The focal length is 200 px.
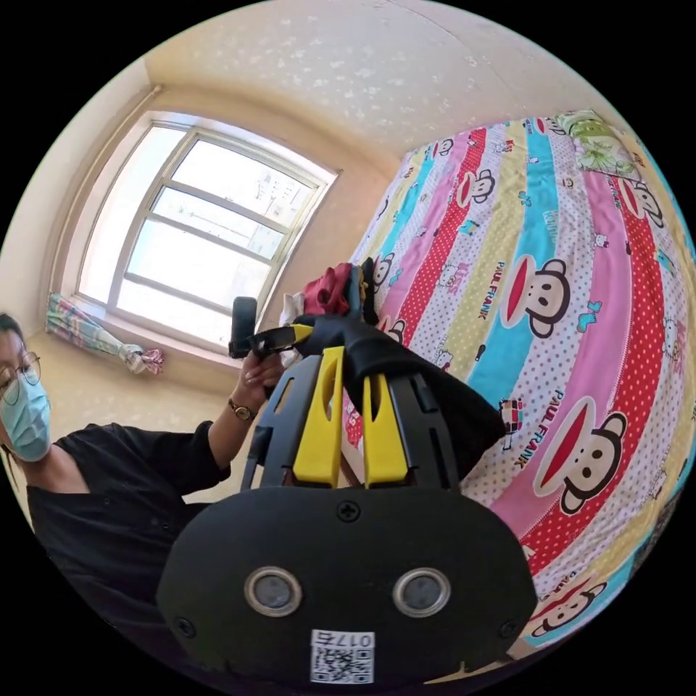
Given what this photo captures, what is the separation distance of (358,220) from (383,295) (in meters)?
1.124

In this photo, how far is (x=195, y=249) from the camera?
1.283 m

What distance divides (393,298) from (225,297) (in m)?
1.499

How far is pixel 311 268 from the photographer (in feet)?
4.955

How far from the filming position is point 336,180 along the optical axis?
4.315 ft

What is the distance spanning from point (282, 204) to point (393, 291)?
154.2cm

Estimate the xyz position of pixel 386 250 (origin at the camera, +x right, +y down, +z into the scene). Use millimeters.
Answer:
(176, -513, 907)

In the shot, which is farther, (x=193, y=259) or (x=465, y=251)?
(x=193, y=259)

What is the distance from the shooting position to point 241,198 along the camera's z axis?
4.309 feet

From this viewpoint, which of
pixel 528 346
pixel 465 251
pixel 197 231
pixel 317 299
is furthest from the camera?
pixel 197 231

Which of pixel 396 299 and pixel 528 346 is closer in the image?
pixel 528 346

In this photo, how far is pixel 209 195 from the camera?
3.840ft

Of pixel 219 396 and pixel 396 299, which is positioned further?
pixel 219 396

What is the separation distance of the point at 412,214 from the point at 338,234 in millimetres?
841

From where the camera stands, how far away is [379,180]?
1395 millimetres

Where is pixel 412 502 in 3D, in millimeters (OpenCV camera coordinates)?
(17, 40, 46)

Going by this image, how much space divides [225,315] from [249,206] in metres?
0.995

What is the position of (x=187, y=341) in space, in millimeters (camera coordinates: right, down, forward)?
(-1418, -120, 1430)

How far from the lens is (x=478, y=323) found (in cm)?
46.8

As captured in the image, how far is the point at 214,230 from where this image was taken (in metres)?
1.315

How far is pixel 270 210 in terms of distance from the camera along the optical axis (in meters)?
1.469

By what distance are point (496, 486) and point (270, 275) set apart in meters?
1.870

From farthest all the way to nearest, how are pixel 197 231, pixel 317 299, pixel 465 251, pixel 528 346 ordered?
pixel 197 231 > pixel 317 299 > pixel 465 251 > pixel 528 346
